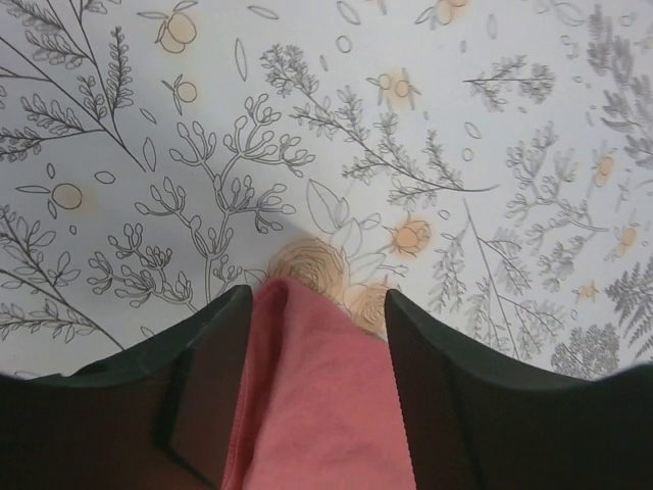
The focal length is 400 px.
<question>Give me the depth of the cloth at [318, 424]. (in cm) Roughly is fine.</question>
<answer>~19 cm</answer>
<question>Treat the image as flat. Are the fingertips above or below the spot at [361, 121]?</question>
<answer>below</answer>
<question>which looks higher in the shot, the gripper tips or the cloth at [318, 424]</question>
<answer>the gripper tips</answer>
